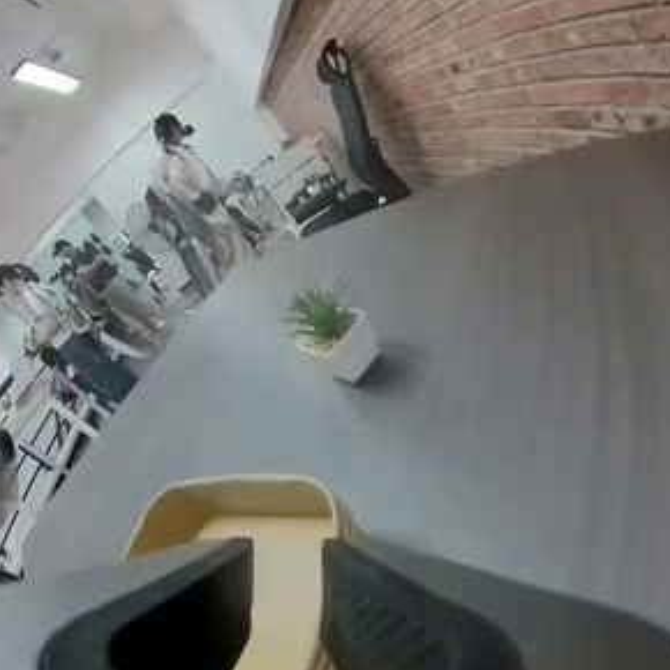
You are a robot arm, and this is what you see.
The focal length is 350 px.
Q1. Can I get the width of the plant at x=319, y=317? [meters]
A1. about 0.051 m

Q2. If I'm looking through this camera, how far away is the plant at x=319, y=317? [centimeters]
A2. about 28.6 cm

